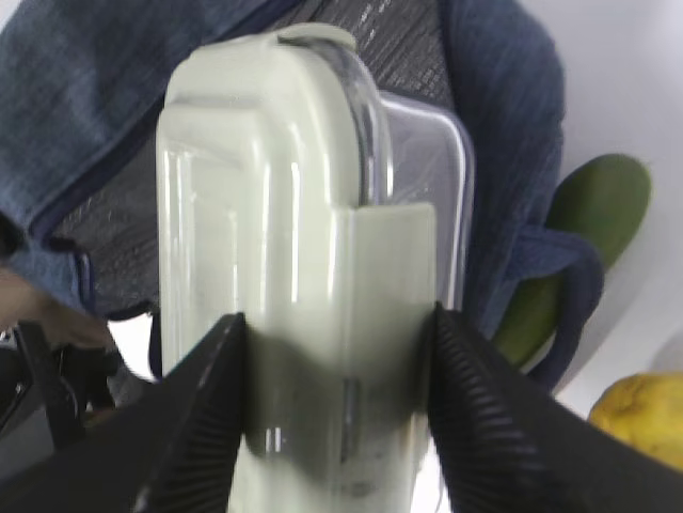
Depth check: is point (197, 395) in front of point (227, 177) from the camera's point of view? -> Yes
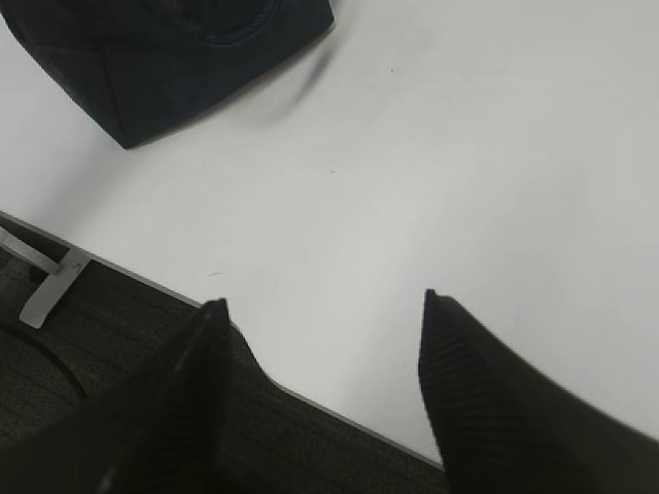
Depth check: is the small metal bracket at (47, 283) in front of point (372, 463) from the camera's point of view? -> No
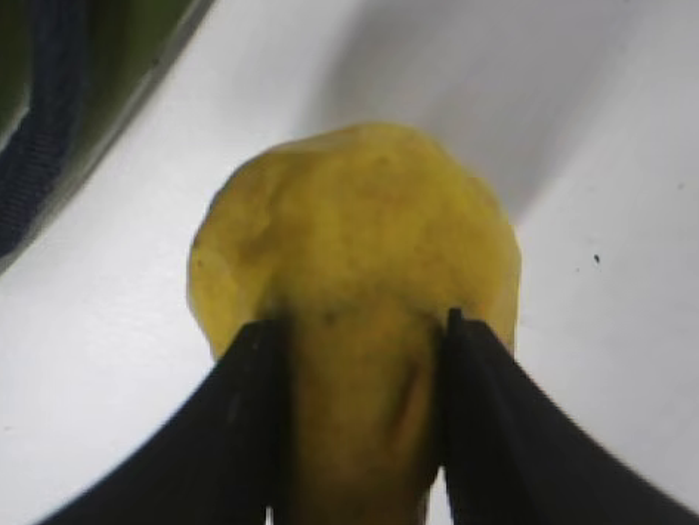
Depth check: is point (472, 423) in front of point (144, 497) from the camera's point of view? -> No
